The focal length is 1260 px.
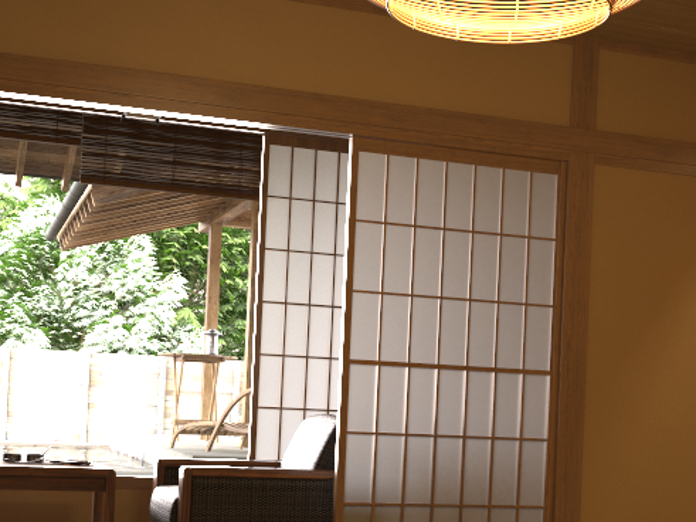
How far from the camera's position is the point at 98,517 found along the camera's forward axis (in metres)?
5.82

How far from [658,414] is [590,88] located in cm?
149

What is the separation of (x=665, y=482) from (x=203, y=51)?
275 cm

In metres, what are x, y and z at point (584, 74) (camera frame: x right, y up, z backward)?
(1.05, 0.82, -5.63)

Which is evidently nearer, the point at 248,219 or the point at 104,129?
the point at 104,129

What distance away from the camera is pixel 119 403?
41.2 ft

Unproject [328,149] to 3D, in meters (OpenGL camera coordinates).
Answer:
(-0.11, 0.61, -7.04)

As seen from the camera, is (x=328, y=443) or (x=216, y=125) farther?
(x=216, y=125)

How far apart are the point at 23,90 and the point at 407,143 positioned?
5.12 feet

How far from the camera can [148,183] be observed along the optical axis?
22.3 feet

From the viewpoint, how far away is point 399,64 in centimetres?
539

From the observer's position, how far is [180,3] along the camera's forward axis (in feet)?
16.9

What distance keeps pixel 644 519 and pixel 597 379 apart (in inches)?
26.5

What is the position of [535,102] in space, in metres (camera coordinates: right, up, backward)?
(0.82, 0.69, -5.56)

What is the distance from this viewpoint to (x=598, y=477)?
17.9 ft

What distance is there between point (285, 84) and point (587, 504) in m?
2.22

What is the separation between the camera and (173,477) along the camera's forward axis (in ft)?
19.7

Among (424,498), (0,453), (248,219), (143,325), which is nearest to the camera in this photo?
(424,498)

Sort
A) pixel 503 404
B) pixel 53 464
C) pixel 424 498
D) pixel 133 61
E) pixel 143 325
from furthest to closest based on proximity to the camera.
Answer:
pixel 143 325, pixel 503 404, pixel 424 498, pixel 53 464, pixel 133 61

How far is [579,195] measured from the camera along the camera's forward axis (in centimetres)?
557

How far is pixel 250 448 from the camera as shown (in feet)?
22.1

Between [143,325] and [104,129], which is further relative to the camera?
[143,325]

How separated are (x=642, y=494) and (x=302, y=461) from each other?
1.56 metres
